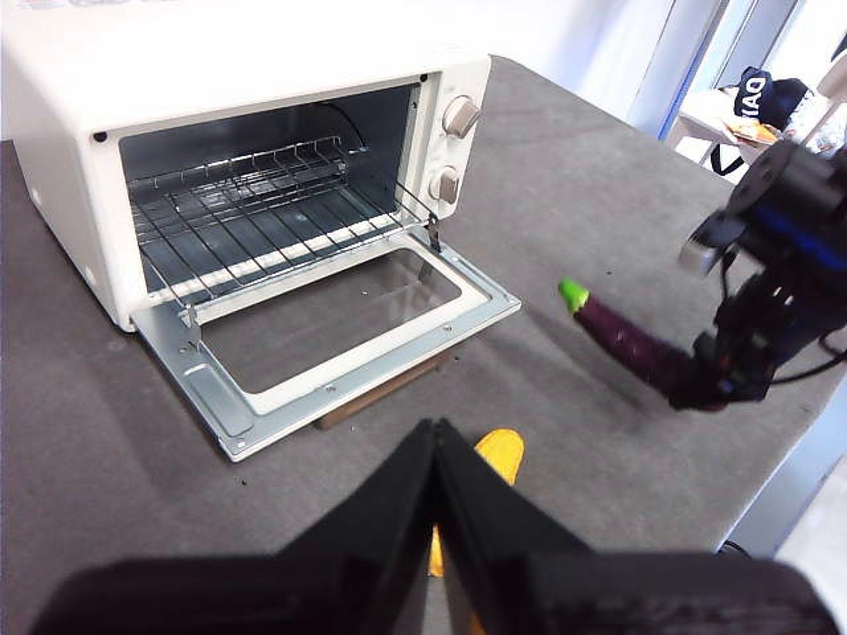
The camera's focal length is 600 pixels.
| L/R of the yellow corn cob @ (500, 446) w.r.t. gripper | Right. |
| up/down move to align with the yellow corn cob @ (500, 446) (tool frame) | Down by 0.17 metres. |
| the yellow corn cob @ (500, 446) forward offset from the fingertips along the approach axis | 0.28 metres. |
